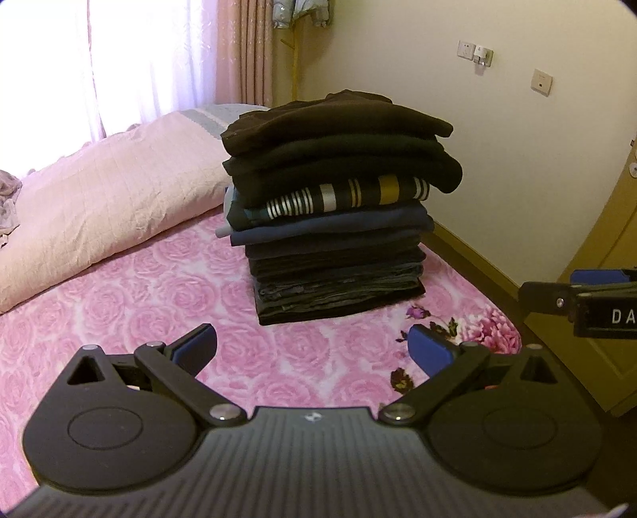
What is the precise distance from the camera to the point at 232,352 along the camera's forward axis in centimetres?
51.6

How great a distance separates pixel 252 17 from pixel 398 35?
90.7 cm

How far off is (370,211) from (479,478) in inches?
18.69

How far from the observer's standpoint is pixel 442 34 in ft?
3.699

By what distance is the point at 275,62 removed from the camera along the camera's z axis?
1.765m

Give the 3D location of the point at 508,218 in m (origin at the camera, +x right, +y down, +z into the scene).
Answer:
(1.009, -0.194, 1.326)

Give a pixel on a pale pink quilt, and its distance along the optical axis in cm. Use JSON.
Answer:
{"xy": [100, 195], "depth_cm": 69.2}

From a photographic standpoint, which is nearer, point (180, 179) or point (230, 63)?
point (180, 179)

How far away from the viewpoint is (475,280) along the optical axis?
1532mm

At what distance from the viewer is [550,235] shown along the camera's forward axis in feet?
3.747

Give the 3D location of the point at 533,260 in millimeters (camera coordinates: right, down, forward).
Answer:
(1150, 28, 1272)

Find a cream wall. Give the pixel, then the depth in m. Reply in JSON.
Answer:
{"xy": [497, 158], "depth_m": 1.245}

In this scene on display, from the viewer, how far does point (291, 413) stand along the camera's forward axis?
0.060m

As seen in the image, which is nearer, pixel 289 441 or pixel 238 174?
pixel 289 441

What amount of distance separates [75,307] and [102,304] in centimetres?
8.6

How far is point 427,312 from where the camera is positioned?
24.56 inches

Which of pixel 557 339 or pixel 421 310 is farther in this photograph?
pixel 557 339

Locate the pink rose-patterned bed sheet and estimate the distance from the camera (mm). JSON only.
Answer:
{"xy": [167, 303], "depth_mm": 584}

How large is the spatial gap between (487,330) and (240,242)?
569 mm

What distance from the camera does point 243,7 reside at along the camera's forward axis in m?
1.331
